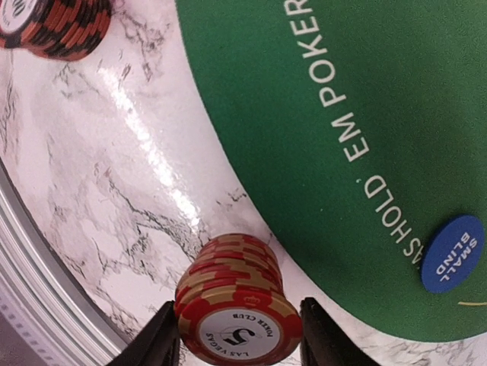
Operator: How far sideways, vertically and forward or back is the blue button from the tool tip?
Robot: 11.6 cm right; 0.5 cm up; 1.4 cm forward
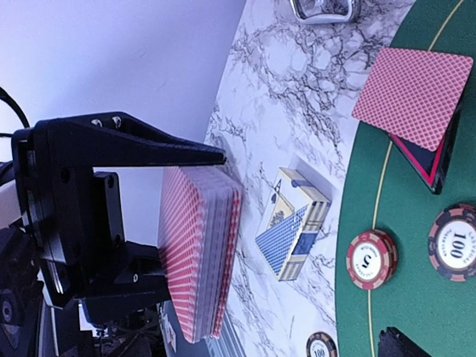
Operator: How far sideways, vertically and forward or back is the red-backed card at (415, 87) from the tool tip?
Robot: 9.8 cm right; 8.3 cm up; 11.6 cm forward
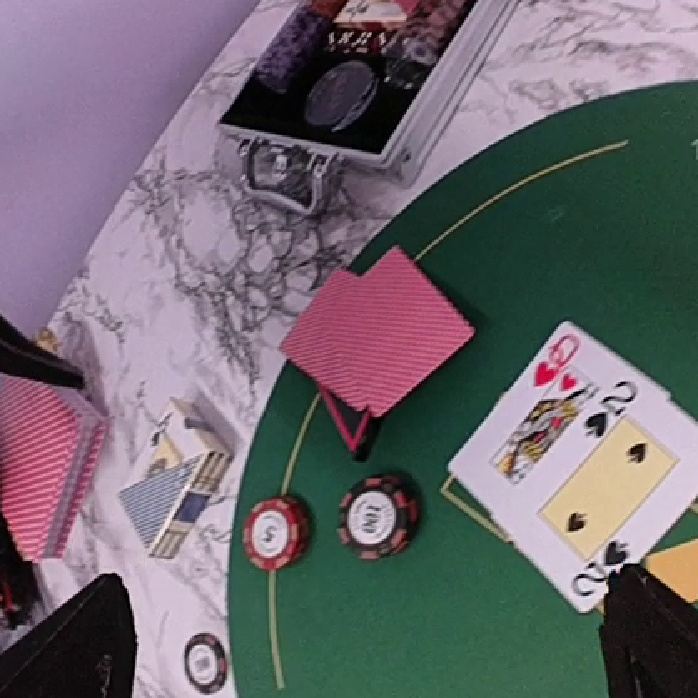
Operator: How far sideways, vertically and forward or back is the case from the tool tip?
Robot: 0.7 cm right; 6.2 cm up; 35.1 cm forward
